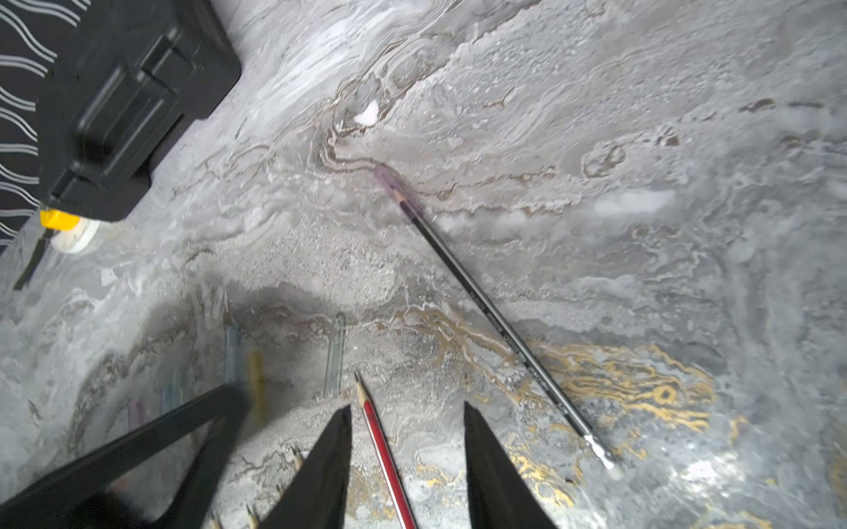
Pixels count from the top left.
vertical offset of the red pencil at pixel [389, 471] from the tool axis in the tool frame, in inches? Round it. down: 4 in
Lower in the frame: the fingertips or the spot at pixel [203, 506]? the spot at pixel [203, 506]
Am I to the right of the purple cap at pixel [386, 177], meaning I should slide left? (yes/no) yes
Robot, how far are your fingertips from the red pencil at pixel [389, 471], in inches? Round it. 4 in
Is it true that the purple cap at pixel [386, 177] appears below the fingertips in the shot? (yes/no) no
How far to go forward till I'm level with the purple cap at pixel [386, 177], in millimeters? 147 mm
